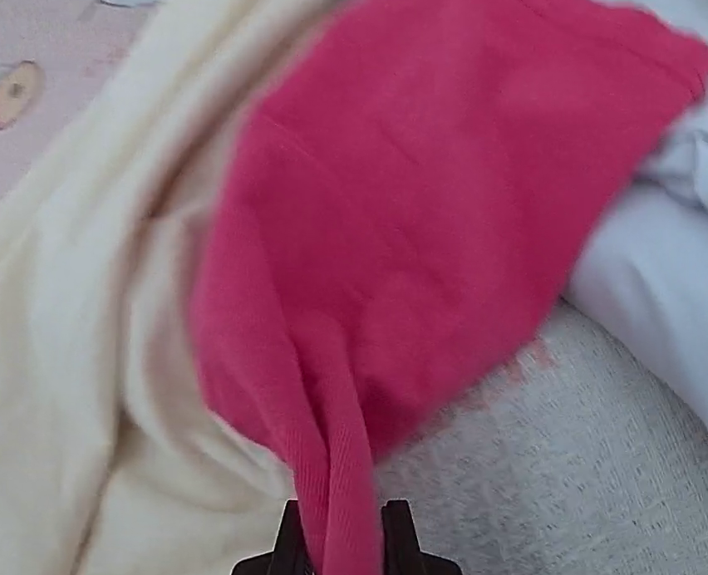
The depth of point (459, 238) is 13.9 cm.
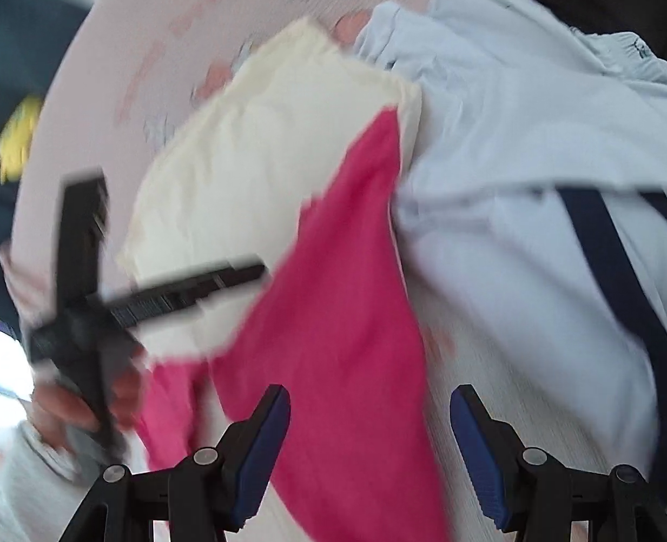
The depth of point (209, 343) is 30.1 cm.
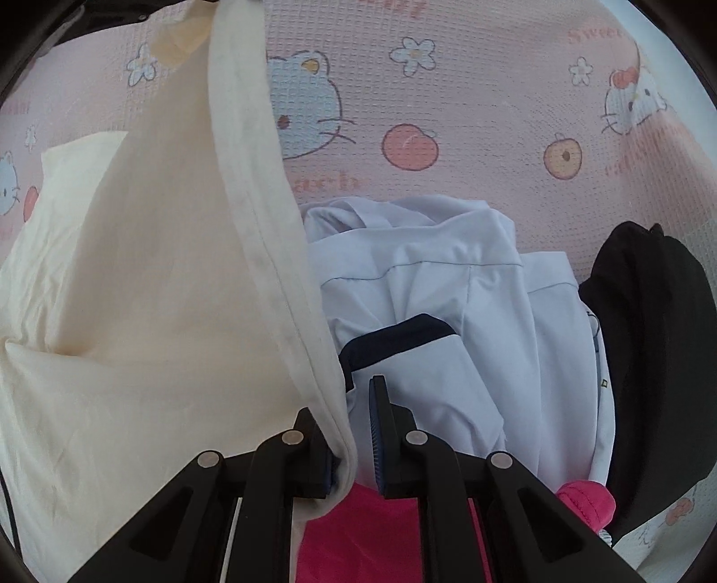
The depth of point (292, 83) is 21.1 cm.
